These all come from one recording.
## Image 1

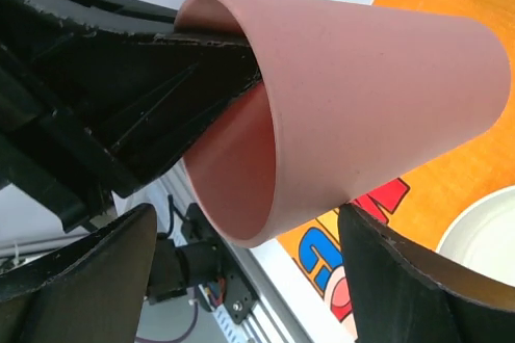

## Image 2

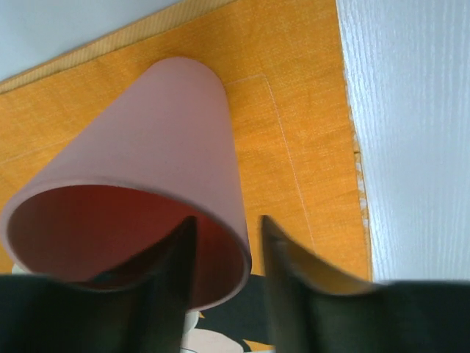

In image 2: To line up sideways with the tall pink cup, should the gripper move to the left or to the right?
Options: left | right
left
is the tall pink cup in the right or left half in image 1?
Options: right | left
right
